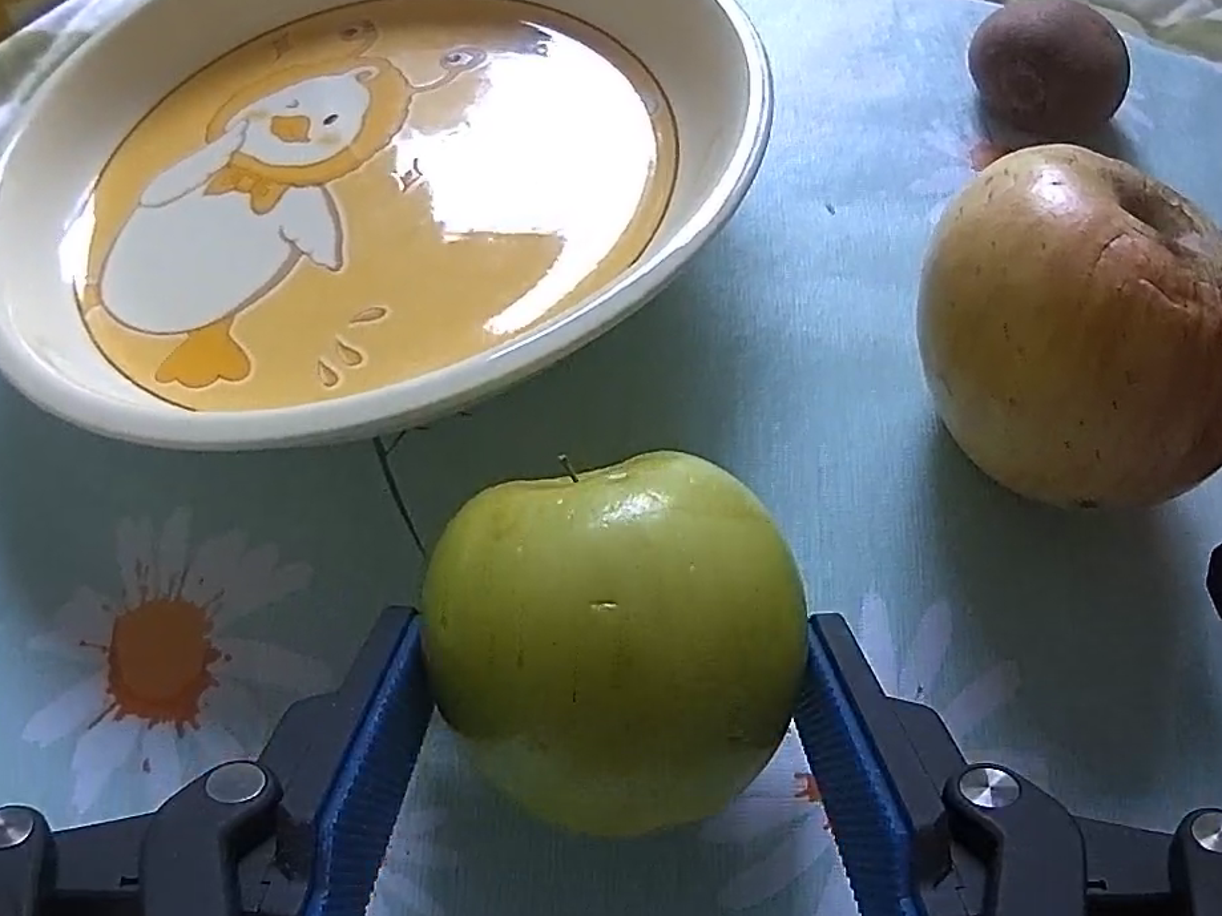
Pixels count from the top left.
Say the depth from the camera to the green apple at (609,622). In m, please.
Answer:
0.092 m.
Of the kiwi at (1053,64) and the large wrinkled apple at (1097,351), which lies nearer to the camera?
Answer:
The large wrinkled apple.
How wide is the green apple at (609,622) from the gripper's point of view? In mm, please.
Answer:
50 mm.
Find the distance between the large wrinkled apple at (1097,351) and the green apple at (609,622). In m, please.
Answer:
0.085 m.
